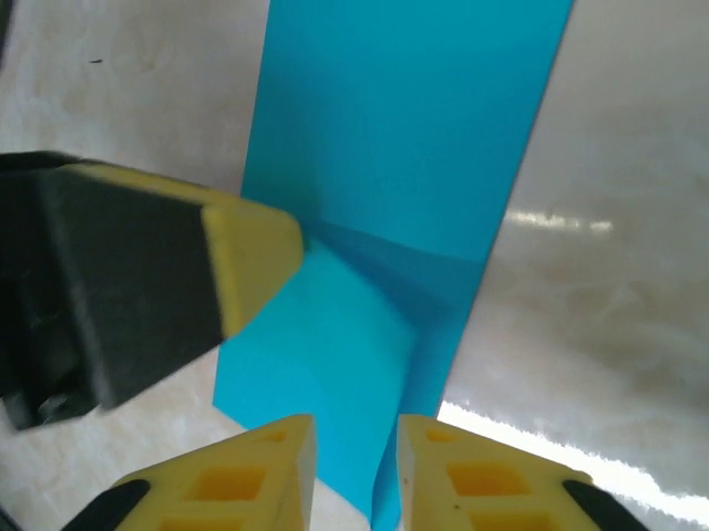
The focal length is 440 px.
### Does the extended centerline of the gripper come within 0.046 m of the blue paper at (x=394, y=113)? Yes or no?
No.

### How far forward along the gripper's pointing direction does the blue paper at (x=394, y=113) sit relative to the gripper's fingertips? No need to be exact.
The blue paper at (x=394, y=113) is 0.07 m ahead.

